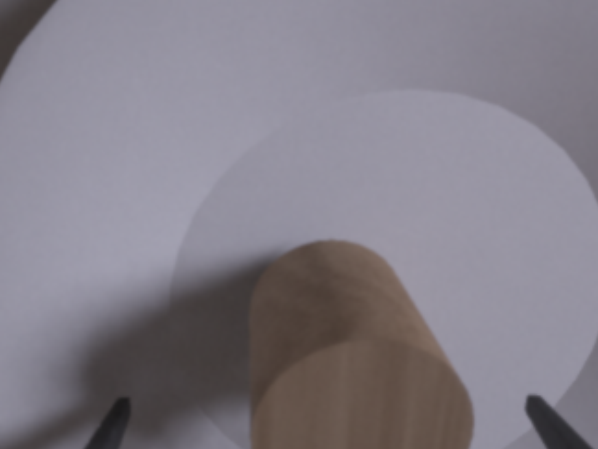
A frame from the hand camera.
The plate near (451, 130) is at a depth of 11 centimetres.
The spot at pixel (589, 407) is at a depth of 13 centimetres.
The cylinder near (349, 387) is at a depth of 8 centimetres.
